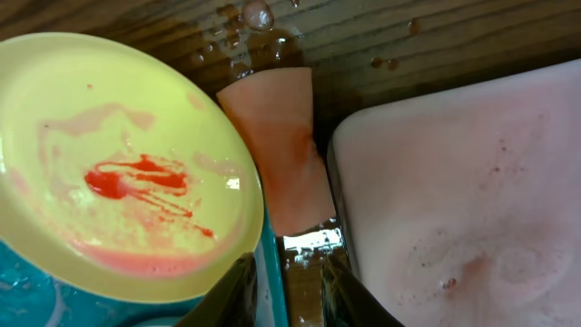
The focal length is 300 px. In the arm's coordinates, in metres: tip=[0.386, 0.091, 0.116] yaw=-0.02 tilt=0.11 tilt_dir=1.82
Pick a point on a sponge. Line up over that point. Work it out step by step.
Sponge: pixel (277, 145)
Going straight down, the gripper lands at: (292, 177)
Gap right in the image ≈ -0.009 m
Gap up in the image ≈ 0.020 m
Image right, in the arm's axes = (cos(yaw), sin(yaw)) = (cos(-0.02), sin(-0.02)) = (1.000, -0.020)
Image up, in the arm's axes = (-sin(yaw), cos(yaw)) = (0.020, 1.000)
Move = gap right * image right + gap up * image up = -0.009 * (1.000, -0.020) + 0.020 * (0.020, 1.000) = (-0.009, 0.020) m
Goal = tip + move = (0.386, 0.091) + (-0.009, 0.020) = (0.377, 0.111) m
Distance to move = sqrt((-0.009)^2 + 0.020^2) = 0.022 m
Already lined up (within 0.02 m)? 0.022 >= 0.02, so no
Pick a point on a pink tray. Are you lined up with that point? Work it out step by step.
Pink tray: pixel (454, 182)
Going straight down, the gripper lands at: (292, 177)
Gap right in the image ≈ 0.106 m
Gap up in the image ≈ -0.010 m
Image right, in the arm's axes = (cos(yaw), sin(yaw)) = (cos(-0.02), sin(-0.02)) = (1.000, -0.020)
Image up, in the arm's axes = (-sin(yaw), cos(yaw)) = (0.020, 1.000)
Move = gap right * image right + gap up * image up = 0.106 * (1.000, -0.020) + (-0.010) * (0.020, 1.000) = (0.106, -0.012) m
Goal = tip + move = (0.386, 0.091) + (0.106, -0.012) = (0.492, 0.079) m
Distance to move = sqrt(0.106^2 + (-0.012)^2) = 0.107 m
Lined up (within 0.02 m)? 0.107 >= 0.02, so no
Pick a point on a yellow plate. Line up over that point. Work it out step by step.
Yellow plate: pixel (118, 163)
Going straight down, the gripper lands at: (292, 177)
Gap right in the image ≈ -0.112 m
Gap up in the image ≈ 0.002 m
Image right, in the arm's axes = (cos(yaw), sin(yaw)) = (cos(-0.02), sin(-0.02)) = (1.000, -0.020)
Image up, in the arm's axes = (-sin(yaw), cos(yaw)) = (0.020, 1.000)
Move = gap right * image right + gap up * image up = -0.112 * (1.000, -0.020) + 0.002 * (0.020, 1.000) = (-0.112, 0.004) m
Goal = tip + move = (0.386, 0.091) + (-0.112, 0.004) = (0.274, 0.095) m
Distance to move = sqrt((-0.112)^2 + 0.004^2) = 0.112 m
Already lined up (within 0.02 m)? 0.112 >= 0.02, so no
